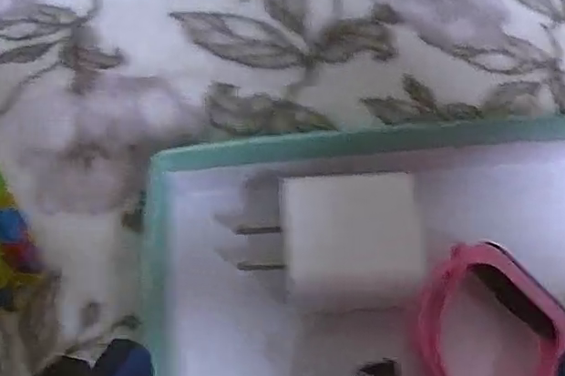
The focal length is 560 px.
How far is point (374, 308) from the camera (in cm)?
18.7
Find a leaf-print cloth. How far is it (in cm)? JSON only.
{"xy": [67, 1], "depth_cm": 22.1}
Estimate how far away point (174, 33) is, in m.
0.222
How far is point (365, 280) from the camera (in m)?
0.166
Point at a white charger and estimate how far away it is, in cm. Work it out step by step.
Location: (351, 231)
Opposite edges: (283, 247), (423, 237)
Apparent span = sqrt((423 - 283)^2 + (247 - 237)^2) = 140 px
True span ≈ 4.3 cm
Depth = focal length * true span / apparent span = 560 * 4.3 / 140 = 17.2 cm
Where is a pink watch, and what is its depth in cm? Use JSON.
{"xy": [518, 293], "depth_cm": 17.9}
